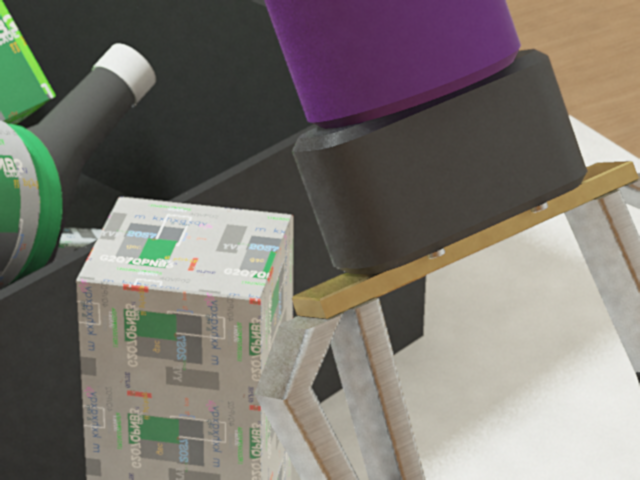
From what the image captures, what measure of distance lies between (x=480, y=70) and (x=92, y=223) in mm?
791

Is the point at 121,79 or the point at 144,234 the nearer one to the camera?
the point at 144,234

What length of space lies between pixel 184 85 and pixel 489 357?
242 mm

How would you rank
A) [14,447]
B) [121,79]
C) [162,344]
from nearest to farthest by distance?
1. [162,344]
2. [14,447]
3. [121,79]

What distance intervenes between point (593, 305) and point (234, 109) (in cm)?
23.7

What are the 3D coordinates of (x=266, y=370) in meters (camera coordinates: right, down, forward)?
(-0.014, 0.035, 0.602)

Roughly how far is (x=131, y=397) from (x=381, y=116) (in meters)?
0.37

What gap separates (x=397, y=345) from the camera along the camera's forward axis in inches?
48.85

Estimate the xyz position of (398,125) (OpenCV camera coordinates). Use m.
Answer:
(0.021, -0.030, 0.589)

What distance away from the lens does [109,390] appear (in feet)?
3.05

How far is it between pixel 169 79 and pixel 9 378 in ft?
1.17

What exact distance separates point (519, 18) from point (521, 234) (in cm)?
217.5

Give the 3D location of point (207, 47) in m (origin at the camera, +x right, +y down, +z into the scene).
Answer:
(-0.065, -0.111, 1.278)

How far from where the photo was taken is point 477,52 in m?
0.58

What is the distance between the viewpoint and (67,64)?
137.2 centimetres

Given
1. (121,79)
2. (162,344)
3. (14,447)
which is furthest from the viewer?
(121,79)

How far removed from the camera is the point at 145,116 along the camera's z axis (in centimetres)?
134.1

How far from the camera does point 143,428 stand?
3.069 feet

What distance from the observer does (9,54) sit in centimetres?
121.3

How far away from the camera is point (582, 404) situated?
1204 millimetres

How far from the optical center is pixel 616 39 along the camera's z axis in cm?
343.5

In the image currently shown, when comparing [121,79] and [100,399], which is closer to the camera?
[100,399]

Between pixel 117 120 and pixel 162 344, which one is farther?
pixel 117 120
